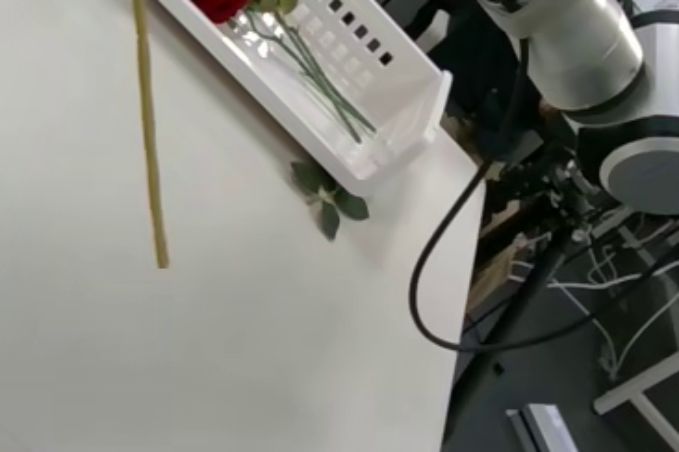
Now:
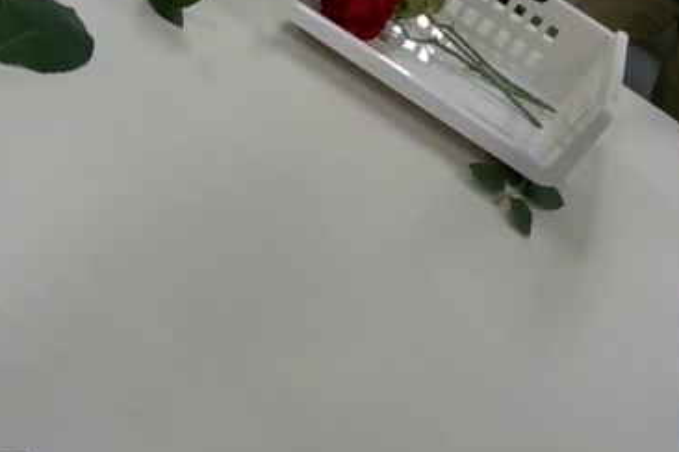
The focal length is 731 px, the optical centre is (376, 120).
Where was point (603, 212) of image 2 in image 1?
[401, 231]
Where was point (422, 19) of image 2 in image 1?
[268, 16]
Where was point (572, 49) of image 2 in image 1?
[401, 77]
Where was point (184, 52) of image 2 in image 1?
out of view
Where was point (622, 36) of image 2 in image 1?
[447, 75]
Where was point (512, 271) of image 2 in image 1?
[314, 269]
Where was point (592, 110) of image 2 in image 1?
[410, 137]
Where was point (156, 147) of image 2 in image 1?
out of view
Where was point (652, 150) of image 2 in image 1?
[450, 185]
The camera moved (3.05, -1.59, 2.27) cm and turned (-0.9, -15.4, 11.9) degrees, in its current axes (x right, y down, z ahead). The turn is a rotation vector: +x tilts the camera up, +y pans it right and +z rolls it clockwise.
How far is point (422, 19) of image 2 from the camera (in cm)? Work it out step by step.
In image 1: (268, 16)
Lens distortion: small
With the camera's turn undone = (268, 16) rotated by (0.9, 15.4, -11.9) degrees = (444, 9)
Parallax in x = 444 - 422 = 22 px
Pixels from centre = 444 - 376 = 68 px
Depth = (focal length · move right - pixels from centre · move ahead) / parallax = (731 · 3.05 - 68 · 2.27) / 22 = (2229.55 - 154.36) / 22 = 2075.19 / 22 = 94.3 cm
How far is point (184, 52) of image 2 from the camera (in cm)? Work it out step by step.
In image 1: out of view, so can't triangulate
Depth by eye ≈ 67.7 cm
